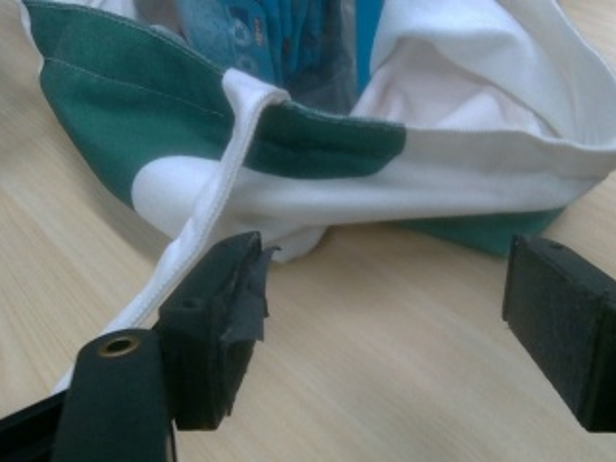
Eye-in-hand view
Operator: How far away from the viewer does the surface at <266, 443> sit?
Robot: Approximately 158 mm
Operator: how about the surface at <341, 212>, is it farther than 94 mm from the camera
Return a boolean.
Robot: True
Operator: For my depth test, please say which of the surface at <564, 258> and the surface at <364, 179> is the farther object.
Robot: The surface at <364, 179>
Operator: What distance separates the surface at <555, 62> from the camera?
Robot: Approximately 174 mm
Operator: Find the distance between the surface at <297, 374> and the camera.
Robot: Approximately 170 mm
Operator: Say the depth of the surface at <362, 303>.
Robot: Approximately 183 mm
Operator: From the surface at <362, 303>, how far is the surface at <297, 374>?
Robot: Approximately 41 mm
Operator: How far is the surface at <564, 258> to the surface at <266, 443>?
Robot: Approximately 126 mm
